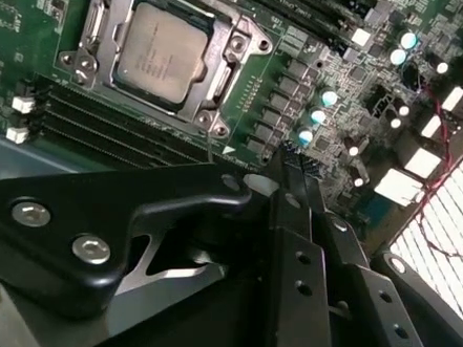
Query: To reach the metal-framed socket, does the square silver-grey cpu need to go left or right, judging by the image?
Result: Left.
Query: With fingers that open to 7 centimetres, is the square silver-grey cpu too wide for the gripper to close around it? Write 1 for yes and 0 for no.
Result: 0
